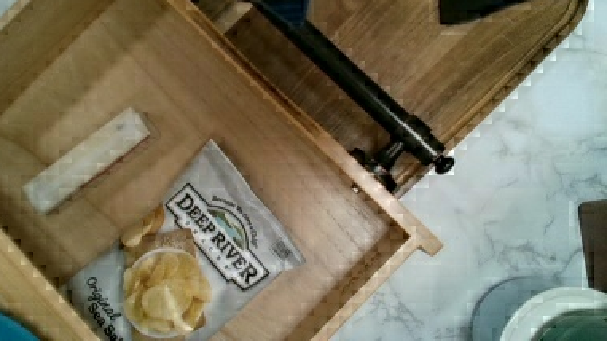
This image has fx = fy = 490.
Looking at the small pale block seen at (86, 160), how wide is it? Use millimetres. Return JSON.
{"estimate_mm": 29}
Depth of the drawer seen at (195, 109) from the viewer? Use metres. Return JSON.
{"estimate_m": 0.45}
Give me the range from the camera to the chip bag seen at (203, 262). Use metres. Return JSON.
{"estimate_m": 0.40}
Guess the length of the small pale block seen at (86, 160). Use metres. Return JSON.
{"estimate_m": 0.12}
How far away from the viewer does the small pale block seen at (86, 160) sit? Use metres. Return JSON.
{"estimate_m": 0.42}
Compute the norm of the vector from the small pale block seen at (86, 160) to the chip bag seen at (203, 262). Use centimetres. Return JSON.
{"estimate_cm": 13}
